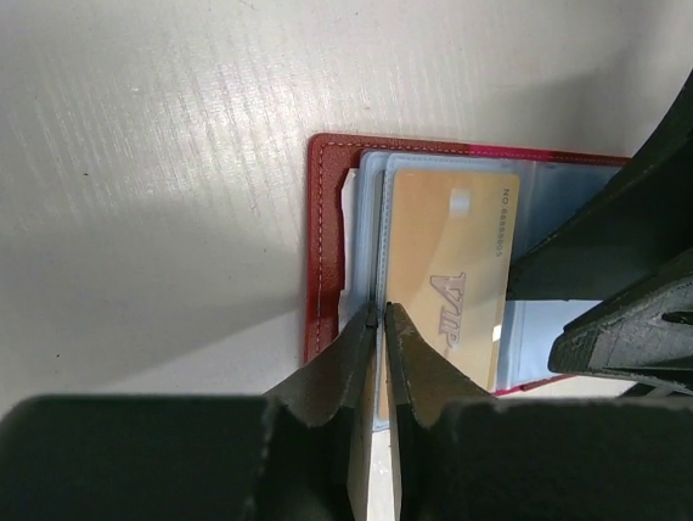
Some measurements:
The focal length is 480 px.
Work out how far the thin credit card seen at (452,217) is from the camera's viewpoint. Roughly is fine. Write numbers in words.
sixteen centimetres

Please say if the thin credit card seen at (452,217) is on the left or right of the tool.
right

